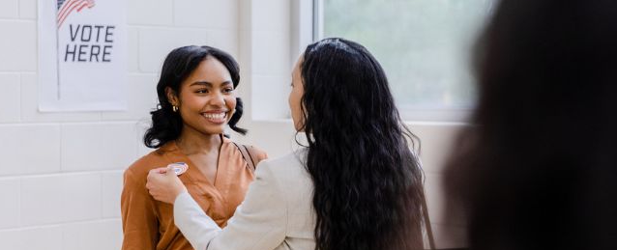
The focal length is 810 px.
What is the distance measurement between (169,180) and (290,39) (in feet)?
5.34

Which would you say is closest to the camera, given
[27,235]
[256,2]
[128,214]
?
[128,214]

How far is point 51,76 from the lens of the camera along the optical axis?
2986mm

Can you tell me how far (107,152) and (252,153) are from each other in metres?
0.93

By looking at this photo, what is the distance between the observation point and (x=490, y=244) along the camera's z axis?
1.31ft

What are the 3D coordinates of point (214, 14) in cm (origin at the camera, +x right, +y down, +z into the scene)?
(-40, -47, 346)

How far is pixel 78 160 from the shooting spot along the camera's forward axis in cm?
306

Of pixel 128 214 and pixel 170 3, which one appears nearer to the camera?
pixel 128 214

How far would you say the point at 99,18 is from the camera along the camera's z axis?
3118mm

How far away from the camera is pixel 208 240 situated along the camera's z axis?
188 centimetres

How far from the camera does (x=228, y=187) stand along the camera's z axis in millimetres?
2295

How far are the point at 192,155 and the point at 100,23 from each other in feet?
3.38

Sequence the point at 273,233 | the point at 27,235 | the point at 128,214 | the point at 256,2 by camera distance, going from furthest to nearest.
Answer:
the point at 256,2 → the point at 27,235 → the point at 128,214 → the point at 273,233

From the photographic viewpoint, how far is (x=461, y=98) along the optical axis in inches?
18.0

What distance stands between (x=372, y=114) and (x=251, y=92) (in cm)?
180

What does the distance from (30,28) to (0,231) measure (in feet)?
2.42

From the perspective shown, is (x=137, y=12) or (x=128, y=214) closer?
(x=128, y=214)

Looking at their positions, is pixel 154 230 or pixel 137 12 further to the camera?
pixel 137 12

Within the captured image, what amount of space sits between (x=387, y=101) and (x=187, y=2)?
181 centimetres

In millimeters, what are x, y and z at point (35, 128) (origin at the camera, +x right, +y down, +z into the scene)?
(-996, 14, 2937)

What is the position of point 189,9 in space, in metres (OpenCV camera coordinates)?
(-0.50, -0.48, 3.38)

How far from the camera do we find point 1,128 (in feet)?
9.37

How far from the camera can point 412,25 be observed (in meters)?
3.07
